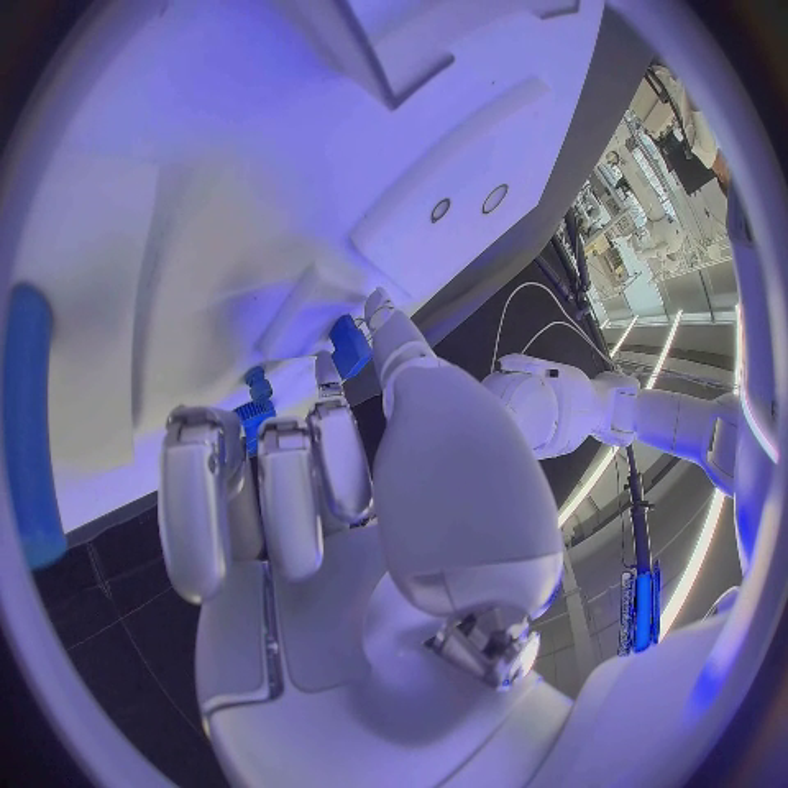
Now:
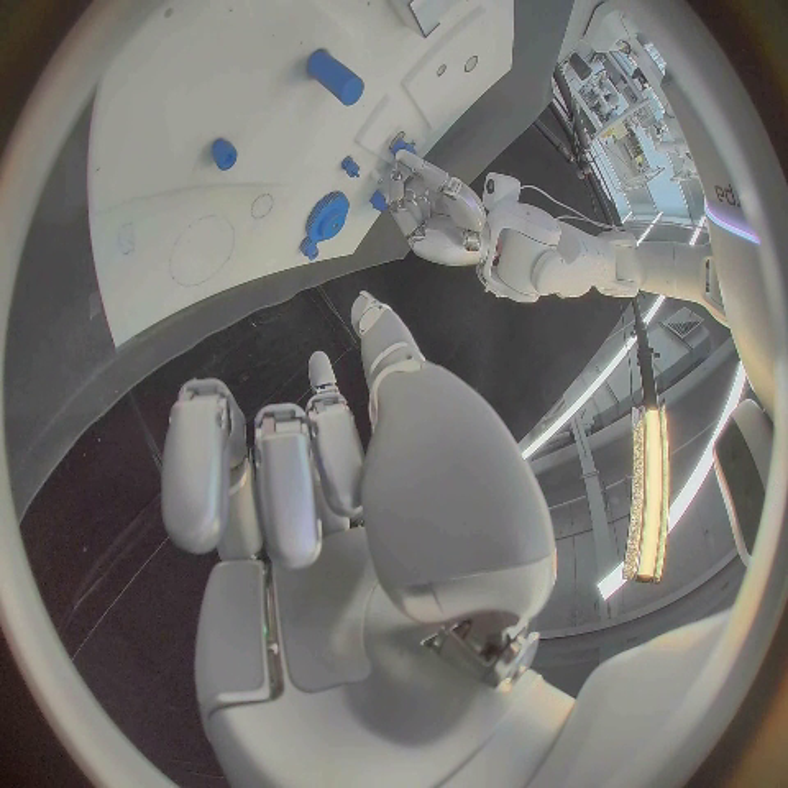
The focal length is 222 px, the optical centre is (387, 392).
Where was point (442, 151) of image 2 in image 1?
[429, 311]
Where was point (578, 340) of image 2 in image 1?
[562, 473]
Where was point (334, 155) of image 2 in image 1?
[221, 377]
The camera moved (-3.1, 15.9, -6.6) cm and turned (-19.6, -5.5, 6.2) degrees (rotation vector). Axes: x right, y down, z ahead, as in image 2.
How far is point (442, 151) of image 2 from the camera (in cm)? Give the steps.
Same point in image 1: (429, 311)
Lens distortion: too large to triangulate
Depth: about 29.6 cm
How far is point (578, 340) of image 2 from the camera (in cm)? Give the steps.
Same point in image 1: (562, 473)
Lens distortion: too large to triangulate
Depth: about 98.5 cm
